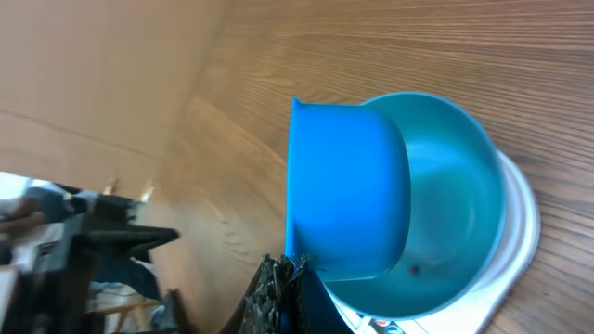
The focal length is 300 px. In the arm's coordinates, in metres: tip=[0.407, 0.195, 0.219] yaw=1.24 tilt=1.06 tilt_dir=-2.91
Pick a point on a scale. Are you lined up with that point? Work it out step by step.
Scale: pixel (462, 319)
Spot straight below the gripper: (457, 285)
Offset right in the image ≈ -0.015 m
Offset up in the image ≈ -0.023 m
Image right, in the arm's axes = (cos(yaw), sin(yaw)) = (cos(1.24), sin(1.24)) = (0.325, 0.946)
Image up, in the arm's axes = (-sin(yaw), cos(yaw)) = (-0.946, 0.325)
Move = offset right · image right + offset up · image up = -0.015 · (0.325, 0.946) + (-0.023) · (-0.946, 0.325) = (0.017, -0.022) m
Target = tip + move = (0.407, 0.195) + (0.017, -0.022) = (0.424, 0.173) m
Distance to move = √(0.017² + (-0.022)²) = 0.028 m
Lined up (within 0.02 m)? 0.028 ≥ 0.02, so no
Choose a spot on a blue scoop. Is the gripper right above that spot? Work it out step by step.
Blue scoop: pixel (357, 210)
Spot straight below the gripper: (457, 285)
Offset right in the image ≈ 0.013 m (measured parallel to the ground, though from here the point appears left of the landing spot)
Offset up in the image ≈ 0.023 m
Image right, in the arm's axes = (cos(yaw), sin(yaw)) = (cos(1.24), sin(1.24)) = (0.325, 0.946)
Image up, in the arm's axes = (-sin(yaw), cos(yaw)) = (-0.946, 0.325)
Move = offset right · image right + offset up · image up = 0.013 · (0.325, 0.946) + 0.023 · (-0.946, 0.325) = (-0.018, 0.020) m
Target = tip + move = (0.407, 0.195) + (-0.018, 0.020) = (0.389, 0.215) m
Distance to move = √((-0.018)² + 0.020²) = 0.027 m
Lined up (within 0.02 m)? 0.027 ≥ 0.02, so no
